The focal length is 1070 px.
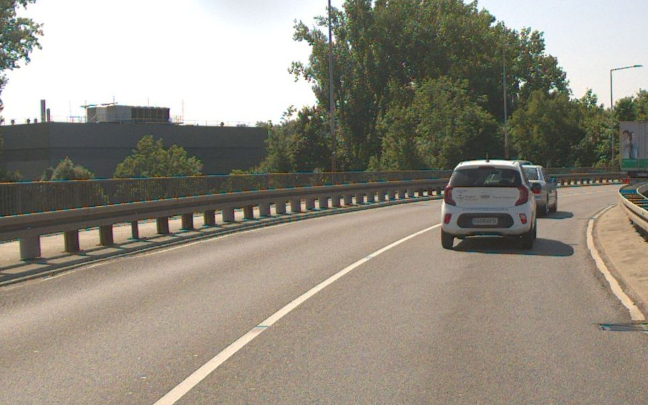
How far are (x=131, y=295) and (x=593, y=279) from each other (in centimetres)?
578

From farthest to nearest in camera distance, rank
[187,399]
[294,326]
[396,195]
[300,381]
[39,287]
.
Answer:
[396,195]
[39,287]
[294,326]
[300,381]
[187,399]

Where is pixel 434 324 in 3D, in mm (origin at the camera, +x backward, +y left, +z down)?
(-9978, -1035, 1089)

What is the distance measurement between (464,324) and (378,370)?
2299mm

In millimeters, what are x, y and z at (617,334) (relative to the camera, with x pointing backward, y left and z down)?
(-9340, -2610, 1125)

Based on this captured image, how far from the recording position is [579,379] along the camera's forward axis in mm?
7464

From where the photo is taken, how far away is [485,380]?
7.47 m

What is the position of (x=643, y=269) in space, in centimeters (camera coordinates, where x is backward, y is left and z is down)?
(-1389, -425, 85)

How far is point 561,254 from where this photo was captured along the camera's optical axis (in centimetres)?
1733

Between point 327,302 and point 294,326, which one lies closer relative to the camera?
point 294,326

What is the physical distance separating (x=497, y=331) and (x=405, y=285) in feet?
11.7

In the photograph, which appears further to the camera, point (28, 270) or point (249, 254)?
point (249, 254)

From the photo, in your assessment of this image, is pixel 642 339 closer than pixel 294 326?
Yes

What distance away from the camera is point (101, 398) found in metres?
7.08

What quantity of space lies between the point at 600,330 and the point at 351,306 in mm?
2716

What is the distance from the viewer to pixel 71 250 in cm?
1721

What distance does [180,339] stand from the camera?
9500 mm

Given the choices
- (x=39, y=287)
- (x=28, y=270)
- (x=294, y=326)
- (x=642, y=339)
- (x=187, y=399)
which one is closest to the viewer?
(x=187, y=399)

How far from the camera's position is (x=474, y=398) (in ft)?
22.6

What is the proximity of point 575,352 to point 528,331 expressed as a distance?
927 millimetres

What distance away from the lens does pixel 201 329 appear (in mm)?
9838

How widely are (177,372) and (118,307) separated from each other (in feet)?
12.3

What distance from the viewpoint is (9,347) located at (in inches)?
351
